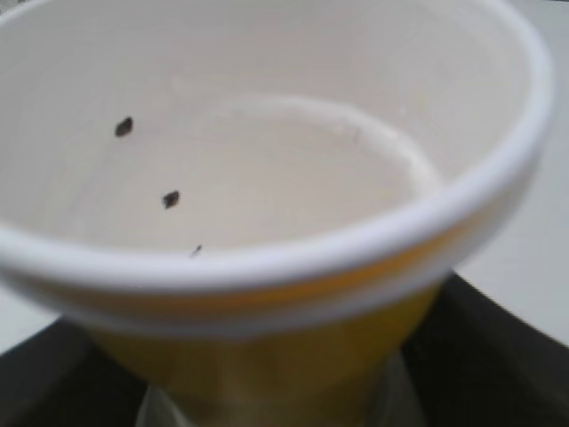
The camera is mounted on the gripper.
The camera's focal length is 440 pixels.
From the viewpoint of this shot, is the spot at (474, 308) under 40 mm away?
No
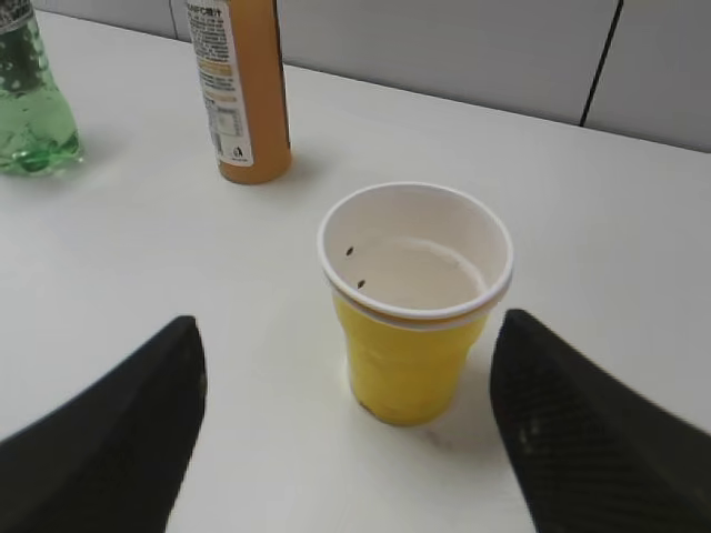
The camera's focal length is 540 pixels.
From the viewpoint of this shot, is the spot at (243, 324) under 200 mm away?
No
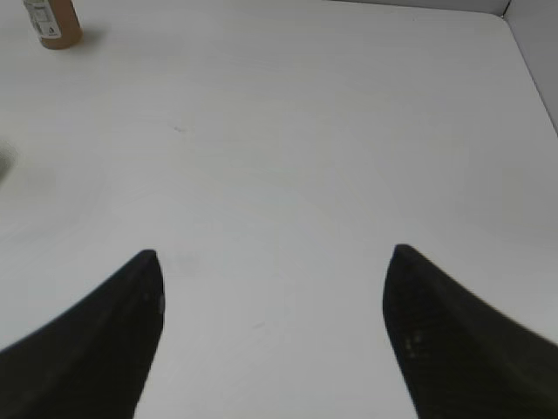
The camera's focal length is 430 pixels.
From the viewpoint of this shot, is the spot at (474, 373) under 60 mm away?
No
